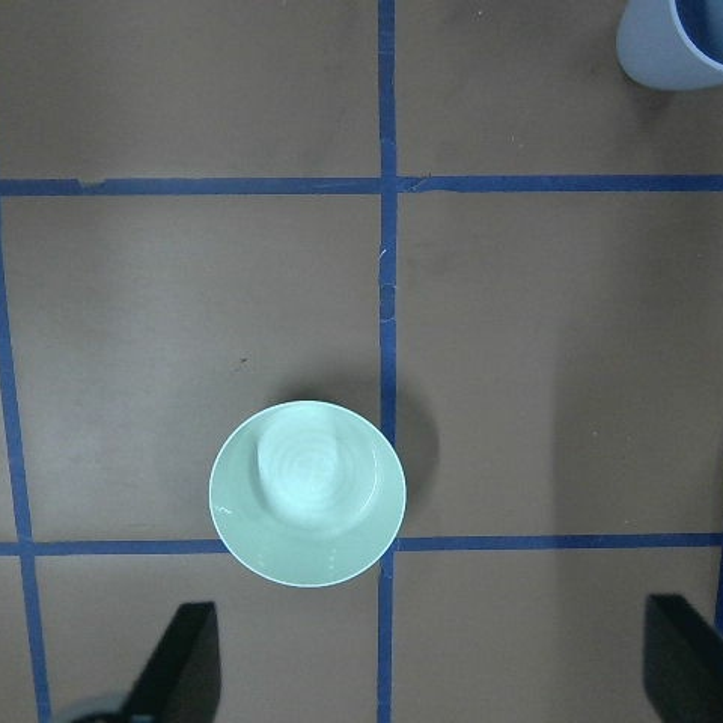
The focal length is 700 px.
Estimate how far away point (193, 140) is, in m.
0.427
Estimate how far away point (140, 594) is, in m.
0.484
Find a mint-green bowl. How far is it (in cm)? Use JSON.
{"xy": [306, 488], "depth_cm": 47.1}
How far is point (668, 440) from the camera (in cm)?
46.9
